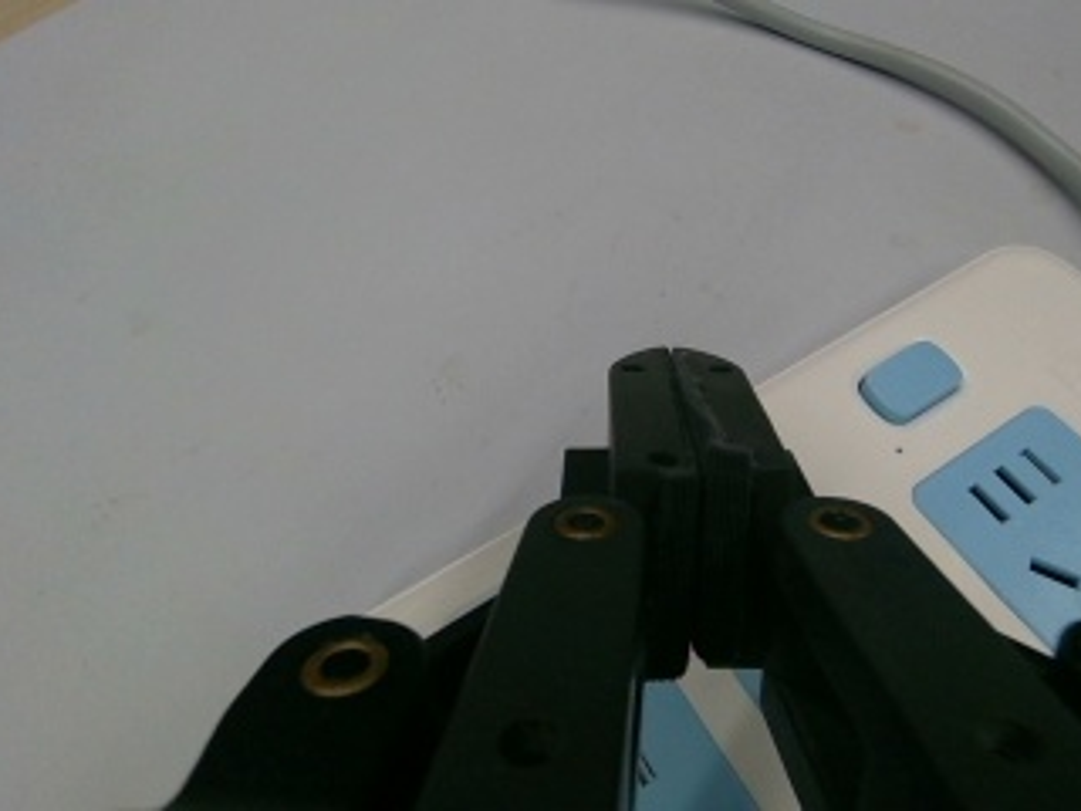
I'm about to grab the blue switch. How wide is it?
0.5 inches
How far away does the sockets sit from the point where this was shot?
A: 4.6 inches B: 8.7 inches
A
